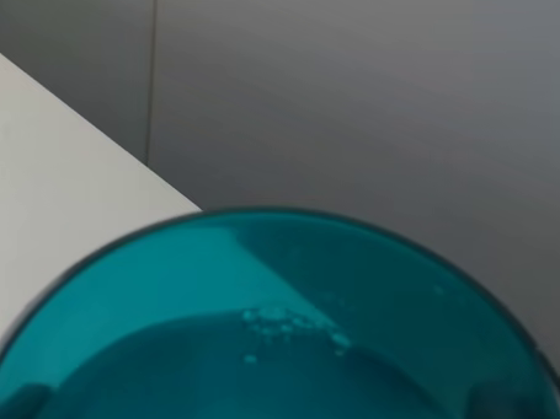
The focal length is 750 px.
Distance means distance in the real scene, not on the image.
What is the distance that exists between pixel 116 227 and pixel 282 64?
180 mm

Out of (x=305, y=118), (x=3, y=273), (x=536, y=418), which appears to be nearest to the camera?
(x=536, y=418)

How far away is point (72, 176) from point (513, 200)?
0.843 feet

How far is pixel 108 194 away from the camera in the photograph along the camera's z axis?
41.7 cm

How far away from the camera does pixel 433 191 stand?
48.3cm

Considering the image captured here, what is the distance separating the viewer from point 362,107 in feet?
1.595

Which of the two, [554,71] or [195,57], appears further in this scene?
[195,57]

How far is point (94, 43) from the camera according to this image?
61.7cm

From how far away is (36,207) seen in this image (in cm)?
40.1

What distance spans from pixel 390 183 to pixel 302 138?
0.072 m

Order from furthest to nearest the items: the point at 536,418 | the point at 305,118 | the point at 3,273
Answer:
the point at 305,118
the point at 3,273
the point at 536,418

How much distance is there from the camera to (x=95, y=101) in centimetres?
65.2

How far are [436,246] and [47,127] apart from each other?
0.261m

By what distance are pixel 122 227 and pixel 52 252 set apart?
0.131 ft

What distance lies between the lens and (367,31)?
0.459 m

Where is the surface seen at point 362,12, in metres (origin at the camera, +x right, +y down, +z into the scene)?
(0.049, -0.118, 0.456)

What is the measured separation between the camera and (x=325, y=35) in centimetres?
47.9

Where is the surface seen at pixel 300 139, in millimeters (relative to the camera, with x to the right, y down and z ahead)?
(15, -50, 531)

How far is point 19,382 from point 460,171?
0.396 metres

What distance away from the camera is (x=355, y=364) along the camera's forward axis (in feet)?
0.410

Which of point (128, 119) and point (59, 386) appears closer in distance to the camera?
point (59, 386)

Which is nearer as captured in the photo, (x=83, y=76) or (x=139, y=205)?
(x=139, y=205)

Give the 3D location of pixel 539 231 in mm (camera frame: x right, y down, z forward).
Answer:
(150, 13, 448)
